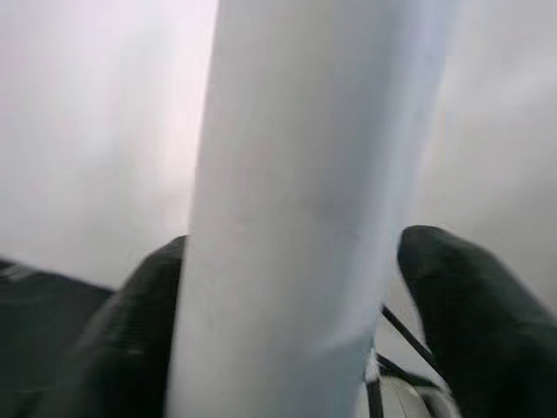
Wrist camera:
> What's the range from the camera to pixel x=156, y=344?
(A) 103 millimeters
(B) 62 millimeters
B
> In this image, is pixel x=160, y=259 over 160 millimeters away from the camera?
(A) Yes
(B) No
B
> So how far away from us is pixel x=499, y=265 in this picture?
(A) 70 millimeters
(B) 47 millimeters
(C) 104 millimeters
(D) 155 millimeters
A
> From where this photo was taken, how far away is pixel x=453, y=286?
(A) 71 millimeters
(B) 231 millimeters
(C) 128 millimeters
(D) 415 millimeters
A
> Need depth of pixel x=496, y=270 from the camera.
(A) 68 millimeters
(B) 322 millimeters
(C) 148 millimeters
A
